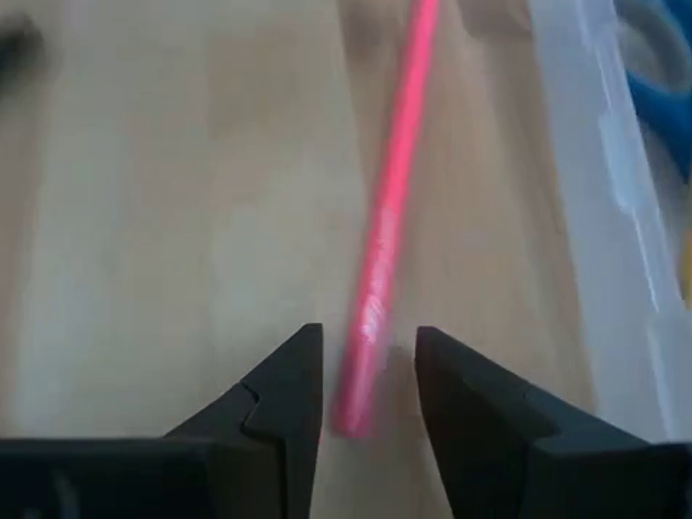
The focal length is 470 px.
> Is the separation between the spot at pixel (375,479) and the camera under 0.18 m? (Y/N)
Y
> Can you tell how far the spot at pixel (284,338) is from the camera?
0.112 m
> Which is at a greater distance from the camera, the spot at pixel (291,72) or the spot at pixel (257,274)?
the spot at pixel (291,72)
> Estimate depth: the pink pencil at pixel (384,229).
0.126 m
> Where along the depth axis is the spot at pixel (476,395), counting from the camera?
0.073 m
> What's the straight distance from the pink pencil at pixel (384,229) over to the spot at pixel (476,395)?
0.062 m
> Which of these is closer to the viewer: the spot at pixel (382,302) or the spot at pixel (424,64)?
the spot at pixel (382,302)
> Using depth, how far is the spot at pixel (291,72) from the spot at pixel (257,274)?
0.065 m
